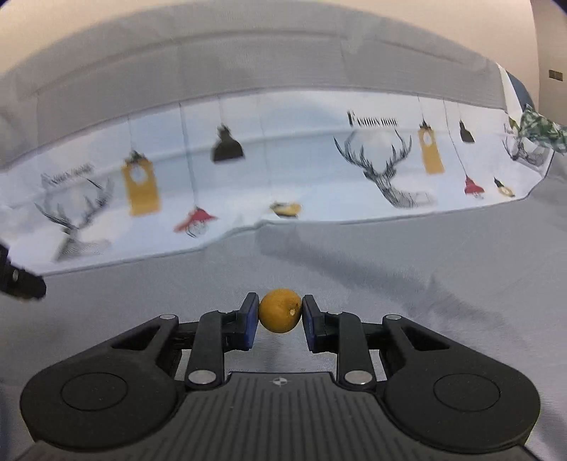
<question>Which is nearer to the camera, would you say: point 245,186 or the orange-yellow fruit located at 280,310?</question>
<answer>the orange-yellow fruit located at 280,310</answer>
<question>I'd like to know which is nearer the camera: point 359,424 or point 432,89.</question>
<answer>point 359,424</answer>
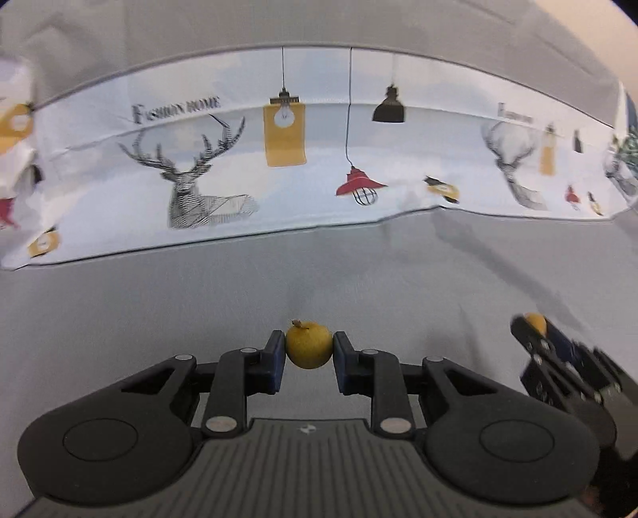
<question>Which is nearer to the camera, would you say: the grey cloth located at 159,302 or the small yellow fruit located at 309,346?</question>
<answer>the small yellow fruit</answer>
<question>I'd like to know which is nearer the camera: point 81,333 or the white cloth located at 319,159.</question>
<answer>point 81,333</answer>
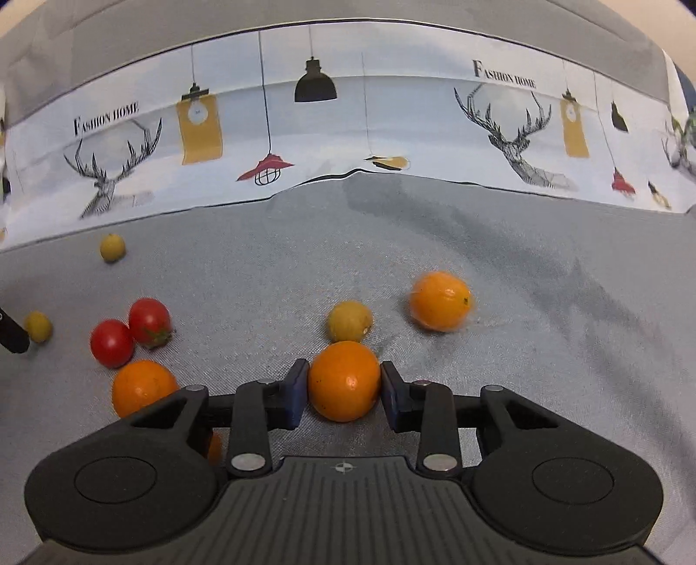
<question>Which is nearer to the camera, would you say: the orange located at 344,381 or the yellow fruit located at 350,322?</question>
<answer>the orange</answer>
<question>I'd like to know which is nearer the camera: point 96,341 or point 138,216.</question>
<answer>point 96,341</answer>
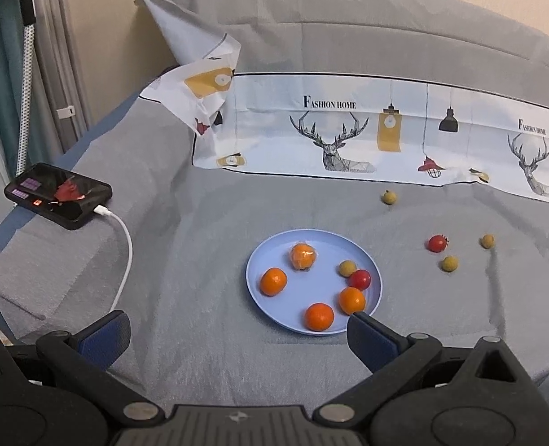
<question>Which is nearer to the camera, would you say: the light blue plate located at 277,248 or the white printed cloth located at 385,136?</question>
<answer>the light blue plate</answer>
<question>I'd like to know which is nearer the camera: the black phone located at 58,195 or the loose red tomato located at 437,243.</question>
<answer>the black phone</answer>
